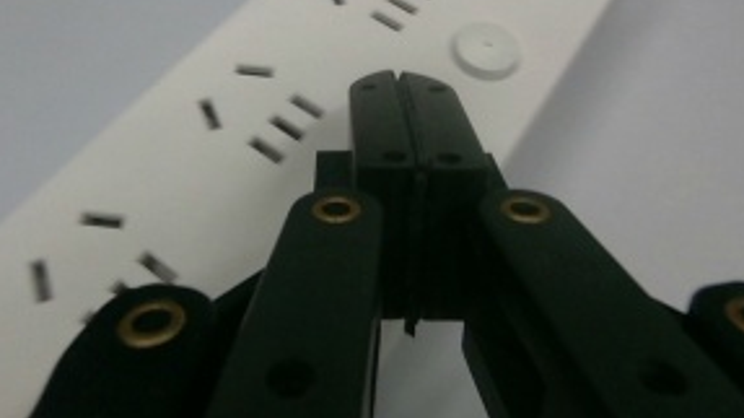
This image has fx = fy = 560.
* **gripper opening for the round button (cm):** 1.6
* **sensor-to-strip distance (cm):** 11.6
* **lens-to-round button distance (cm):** 12.4
